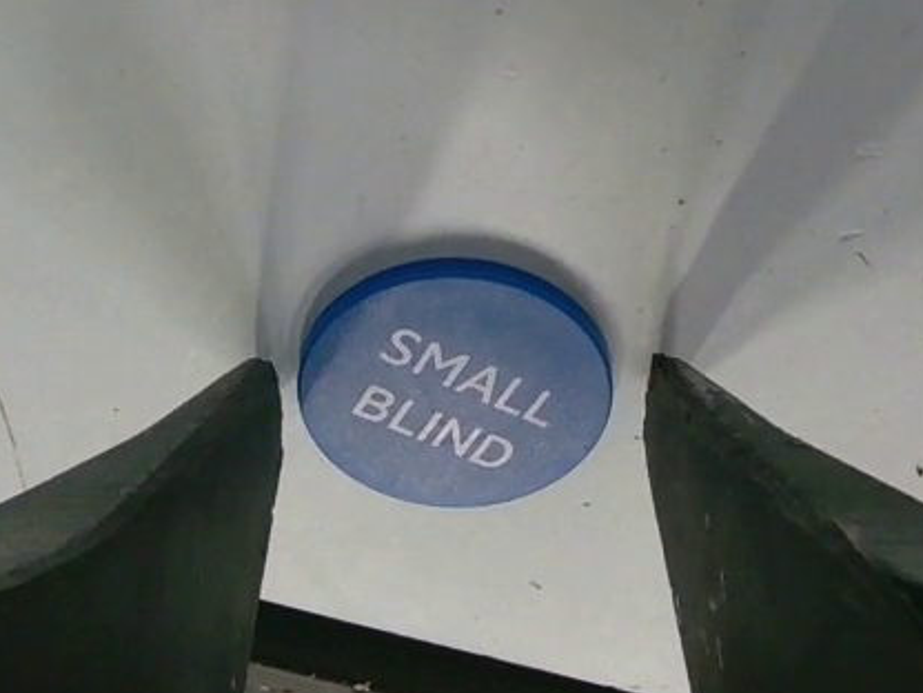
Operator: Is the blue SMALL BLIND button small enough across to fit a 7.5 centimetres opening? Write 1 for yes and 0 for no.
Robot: 1
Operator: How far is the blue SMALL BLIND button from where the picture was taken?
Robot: 14.2 centimetres
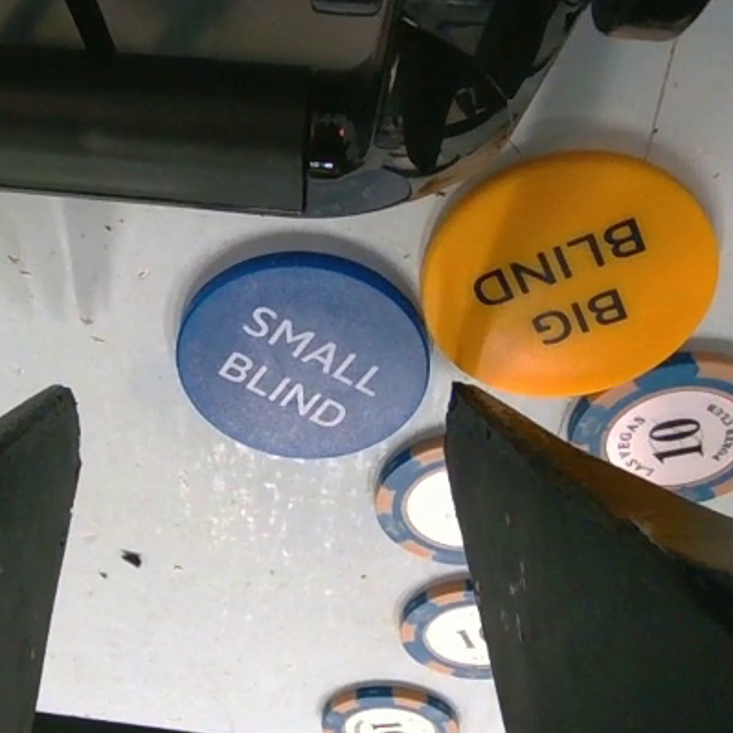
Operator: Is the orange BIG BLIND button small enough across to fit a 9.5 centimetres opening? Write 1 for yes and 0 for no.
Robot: 1
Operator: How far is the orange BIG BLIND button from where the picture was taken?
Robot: 13.5 centimetres
